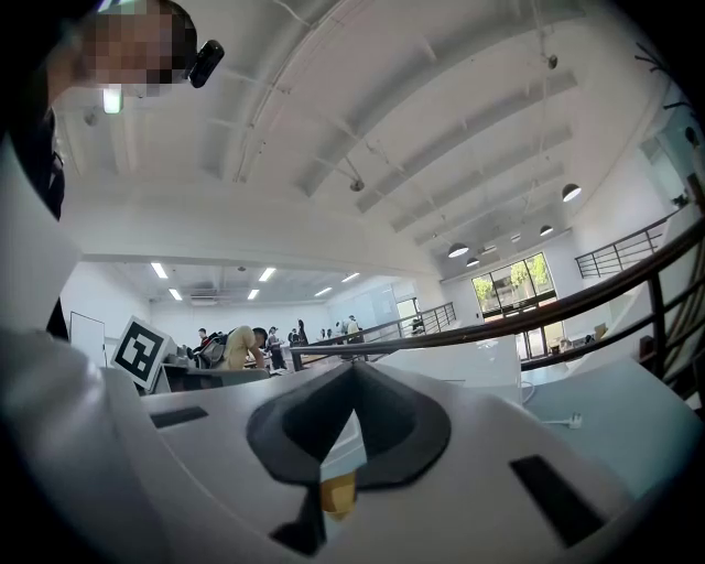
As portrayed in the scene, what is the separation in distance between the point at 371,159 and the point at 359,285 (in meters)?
3.60

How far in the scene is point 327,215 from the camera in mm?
3244

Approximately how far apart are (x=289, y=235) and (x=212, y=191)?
1.38 m

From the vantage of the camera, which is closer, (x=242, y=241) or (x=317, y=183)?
(x=242, y=241)

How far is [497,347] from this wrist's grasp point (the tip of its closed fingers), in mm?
496

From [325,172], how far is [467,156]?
9.961 ft

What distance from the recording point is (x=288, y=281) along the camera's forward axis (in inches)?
198.94

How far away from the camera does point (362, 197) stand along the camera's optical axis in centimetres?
365.8

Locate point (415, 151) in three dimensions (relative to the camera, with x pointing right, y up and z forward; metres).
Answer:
(1.188, 2.517, 2.661)

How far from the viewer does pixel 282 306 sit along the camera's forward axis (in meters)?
5.25

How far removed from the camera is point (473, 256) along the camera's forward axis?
5139mm

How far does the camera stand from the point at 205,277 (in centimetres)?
392.3

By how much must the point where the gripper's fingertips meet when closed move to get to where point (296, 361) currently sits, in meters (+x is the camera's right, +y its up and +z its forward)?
(-0.713, -0.961, 1.780)

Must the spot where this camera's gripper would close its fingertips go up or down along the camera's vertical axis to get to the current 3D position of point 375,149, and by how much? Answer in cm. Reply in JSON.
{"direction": "up", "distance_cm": 193.5}

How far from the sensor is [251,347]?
1.40 metres

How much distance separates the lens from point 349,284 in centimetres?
531.1

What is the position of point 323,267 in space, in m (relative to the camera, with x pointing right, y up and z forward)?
(-0.550, 0.232, 2.862)

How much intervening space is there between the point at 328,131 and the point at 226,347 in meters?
3.02

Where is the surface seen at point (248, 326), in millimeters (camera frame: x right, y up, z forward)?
(-1072, -466, 1479)

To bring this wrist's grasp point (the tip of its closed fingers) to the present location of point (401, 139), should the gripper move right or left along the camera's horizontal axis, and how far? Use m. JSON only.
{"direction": "right", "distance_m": 0.834}

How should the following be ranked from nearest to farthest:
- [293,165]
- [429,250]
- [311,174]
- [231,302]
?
[293,165], [311,174], [231,302], [429,250]

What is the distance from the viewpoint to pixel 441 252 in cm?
579.9

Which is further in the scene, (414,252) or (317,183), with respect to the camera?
(414,252)

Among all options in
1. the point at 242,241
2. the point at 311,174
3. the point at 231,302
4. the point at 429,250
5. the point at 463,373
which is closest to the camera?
the point at 463,373

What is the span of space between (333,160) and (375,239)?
2.15m

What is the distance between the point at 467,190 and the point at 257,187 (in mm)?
4624

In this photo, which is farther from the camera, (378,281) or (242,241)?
(378,281)
